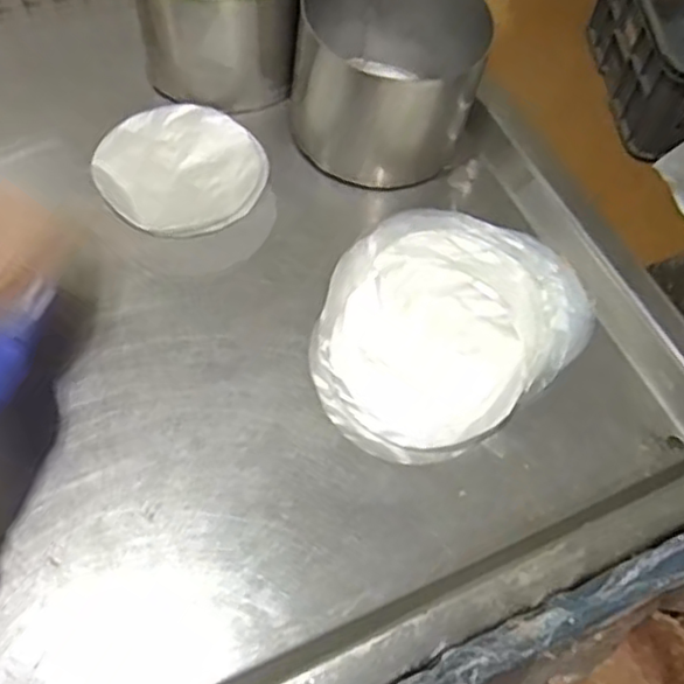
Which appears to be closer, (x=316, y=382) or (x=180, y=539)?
(x=180, y=539)

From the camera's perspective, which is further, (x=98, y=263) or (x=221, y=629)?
(x=98, y=263)

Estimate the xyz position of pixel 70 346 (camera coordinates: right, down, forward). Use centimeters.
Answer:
(-18.2, 0.3, 50.6)

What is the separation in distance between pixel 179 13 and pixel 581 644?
0.537 metres

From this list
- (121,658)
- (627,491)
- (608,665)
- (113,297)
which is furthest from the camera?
(608,665)

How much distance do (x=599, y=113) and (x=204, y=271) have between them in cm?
152.8

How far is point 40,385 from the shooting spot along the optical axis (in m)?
0.488

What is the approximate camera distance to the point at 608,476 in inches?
19.18

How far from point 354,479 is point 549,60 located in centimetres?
173.0

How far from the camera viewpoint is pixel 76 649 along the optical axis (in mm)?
417

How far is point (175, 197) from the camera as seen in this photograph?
0.561m

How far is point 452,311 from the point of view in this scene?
51.0 centimetres

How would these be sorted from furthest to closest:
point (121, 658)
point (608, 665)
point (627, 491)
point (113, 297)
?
point (608, 665), point (113, 297), point (627, 491), point (121, 658)

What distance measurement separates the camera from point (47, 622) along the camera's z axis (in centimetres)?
42.2

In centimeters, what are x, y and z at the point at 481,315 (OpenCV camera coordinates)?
(9.4, -1.8, 50.9)

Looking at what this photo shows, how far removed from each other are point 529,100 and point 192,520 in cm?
170.9

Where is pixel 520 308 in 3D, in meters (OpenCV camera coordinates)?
(0.121, -0.023, 0.511)

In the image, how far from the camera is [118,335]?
51.0 centimetres

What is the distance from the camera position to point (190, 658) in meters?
0.416

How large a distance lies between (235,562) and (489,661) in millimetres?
154

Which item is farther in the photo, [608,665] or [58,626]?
[608,665]

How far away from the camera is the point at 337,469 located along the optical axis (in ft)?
1.555

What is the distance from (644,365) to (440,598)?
0.736 ft
